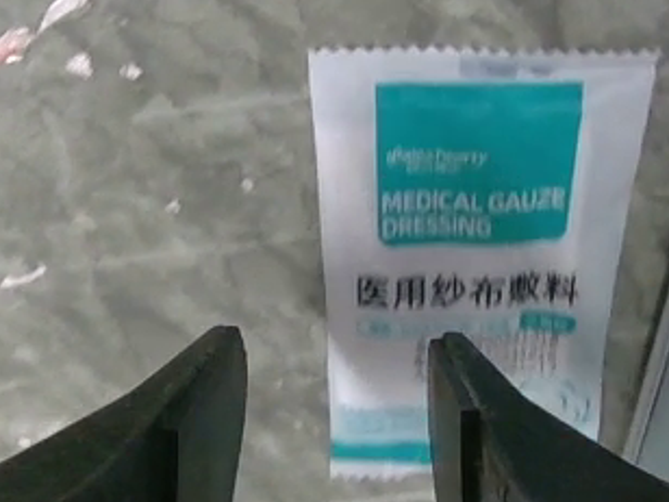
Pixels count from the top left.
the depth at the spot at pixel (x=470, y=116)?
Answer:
roughly 0.150 meters
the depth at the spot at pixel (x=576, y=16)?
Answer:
roughly 0.140 meters
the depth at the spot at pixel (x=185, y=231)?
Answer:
roughly 0.165 meters
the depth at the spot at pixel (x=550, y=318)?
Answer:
roughly 0.174 meters
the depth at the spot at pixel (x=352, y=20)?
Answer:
roughly 0.142 meters
